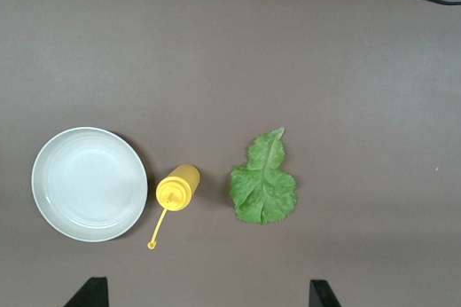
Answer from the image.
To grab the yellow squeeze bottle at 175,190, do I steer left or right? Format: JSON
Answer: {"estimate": "left"}
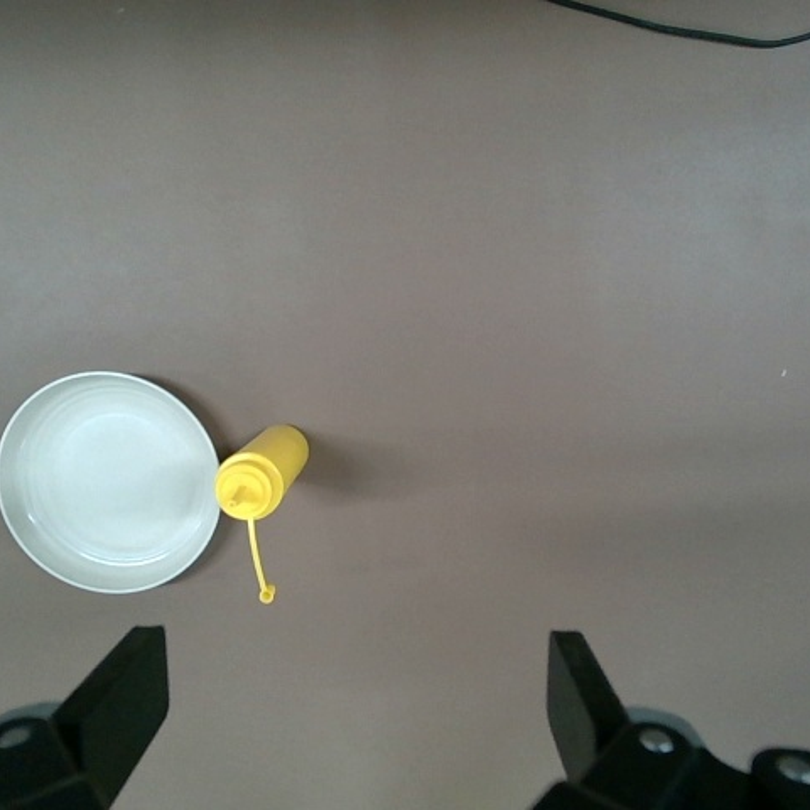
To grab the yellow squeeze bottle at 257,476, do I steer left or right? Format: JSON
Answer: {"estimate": "left"}
